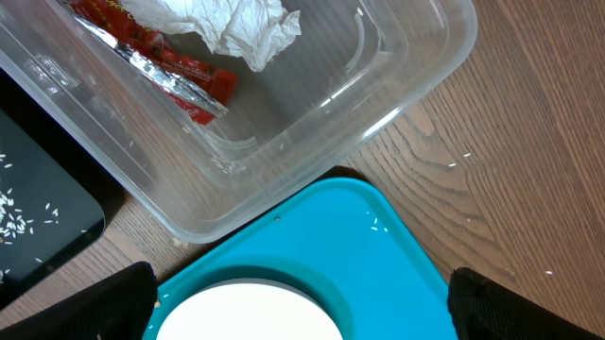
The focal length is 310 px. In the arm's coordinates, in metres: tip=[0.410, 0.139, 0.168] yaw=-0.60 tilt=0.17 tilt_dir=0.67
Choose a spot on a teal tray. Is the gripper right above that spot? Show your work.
Teal tray: at (331, 245)
Spot straight below the gripper: (293, 151)
Offset right in the image ≈ 0.036 m
Offset up in the image ≈ -0.090 m
Image right, in the arm's axes = (cos(yaw), sin(yaw)) = (cos(-0.60), sin(-0.60)) = (0.825, -0.565)
Image up, in the arm's axes = (-sin(yaw), cos(yaw)) = (0.565, 0.825)
Move = offset right × image right + offset up × image up = 0.036 × (0.825, -0.565) + (-0.090) × (0.565, 0.825) = (-0.021, -0.095) m
Goal = tip + move = (0.410, 0.139) + (-0.021, -0.095) = (0.389, 0.044) m
Length of the move = √((-0.021)² + (-0.095)²) = 0.097 m
Lined up (within 0.02 m)? 0.097 ≥ 0.02, so no
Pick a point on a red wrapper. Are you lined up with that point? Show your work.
Red wrapper: at (194, 72)
Spot straight below the gripper: (293, 151)
Offset right in the image ≈ -0.067 m
Offset up in the image ≈ 0.063 m
Image right, in the arm's axes = (cos(yaw), sin(yaw)) = (cos(-0.60), sin(-0.60)) = (0.825, -0.565)
Image up, in the arm's axes = (-sin(yaw), cos(yaw)) = (0.565, 0.825)
Move = offset right × image right + offset up × image up = -0.067 × (0.825, -0.565) + 0.063 × (0.565, 0.825) = (-0.020, 0.090) m
Goal = tip + move = (0.410, 0.139) + (-0.020, 0.090) = (0.390, 0.229) m
Length of the move = √((-0.020)² + 0.090²) = 0.092 m
Lined up (within 0.02 m)? 0.092 ≥ 0.02, so no
